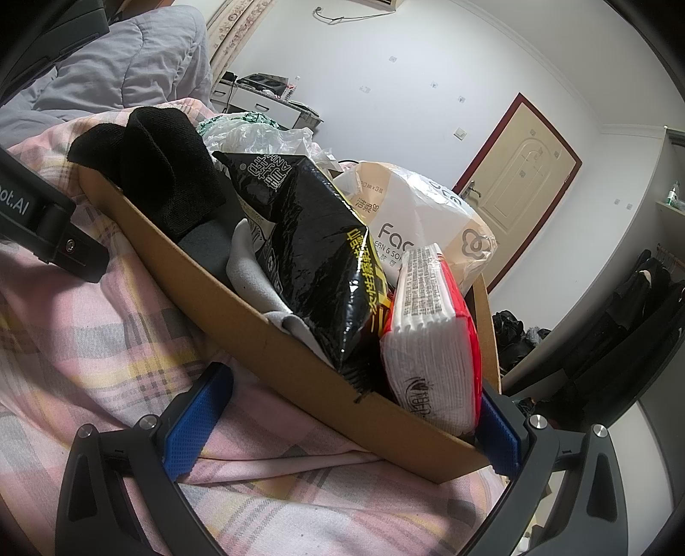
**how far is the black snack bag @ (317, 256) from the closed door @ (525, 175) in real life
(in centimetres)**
about 275.5cm

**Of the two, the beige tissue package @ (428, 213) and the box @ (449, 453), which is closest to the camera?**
the box

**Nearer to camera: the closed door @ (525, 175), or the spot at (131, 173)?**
the spot at (131, 173)

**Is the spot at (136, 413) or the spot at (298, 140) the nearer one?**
the spot at (136, 413)

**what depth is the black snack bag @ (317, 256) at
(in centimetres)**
about 10.1cm

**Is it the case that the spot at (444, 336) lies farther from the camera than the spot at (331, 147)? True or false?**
false

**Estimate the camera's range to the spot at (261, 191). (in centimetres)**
about 11.8cm

